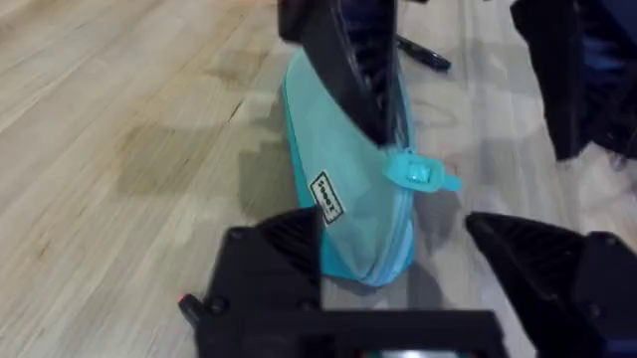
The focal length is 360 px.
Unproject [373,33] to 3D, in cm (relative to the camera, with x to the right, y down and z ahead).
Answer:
(2.5, -6.3, 15.3)

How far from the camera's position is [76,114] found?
0.941 feet

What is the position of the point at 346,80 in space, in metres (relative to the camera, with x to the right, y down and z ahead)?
(0.013, -0.043, 0.153)

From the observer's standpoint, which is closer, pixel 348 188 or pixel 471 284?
pixel 348 188

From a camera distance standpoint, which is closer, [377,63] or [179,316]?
[377,63]

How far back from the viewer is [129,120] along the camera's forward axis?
294mm

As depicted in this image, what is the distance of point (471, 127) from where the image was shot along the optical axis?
0.387 meters

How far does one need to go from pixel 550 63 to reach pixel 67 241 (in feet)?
0.960

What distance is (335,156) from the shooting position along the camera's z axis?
232 millimetres

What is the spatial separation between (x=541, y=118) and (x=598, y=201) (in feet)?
0.380

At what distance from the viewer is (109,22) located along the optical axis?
36.1 cm

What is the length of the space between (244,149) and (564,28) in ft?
0.738

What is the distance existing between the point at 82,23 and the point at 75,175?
186 mm

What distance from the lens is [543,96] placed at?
18.2 cm

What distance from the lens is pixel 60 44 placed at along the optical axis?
0.329 metres

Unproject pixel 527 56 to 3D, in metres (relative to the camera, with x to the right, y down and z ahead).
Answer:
(0.301, -0.180, 0.515)

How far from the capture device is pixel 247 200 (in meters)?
0.274

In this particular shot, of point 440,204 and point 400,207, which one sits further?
point 440,204

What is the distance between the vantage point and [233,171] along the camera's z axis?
287 mm

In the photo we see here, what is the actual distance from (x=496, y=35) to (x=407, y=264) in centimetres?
44.3

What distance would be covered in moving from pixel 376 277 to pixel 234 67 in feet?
0.827

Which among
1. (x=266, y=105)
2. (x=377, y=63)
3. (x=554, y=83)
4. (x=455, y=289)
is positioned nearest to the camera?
(x=377, y=63)

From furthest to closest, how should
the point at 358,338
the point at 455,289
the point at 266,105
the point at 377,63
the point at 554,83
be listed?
the point at 266,105 > the point at 455,289 > the point at 554,83 > the point at 377,63 > the point at 358,338
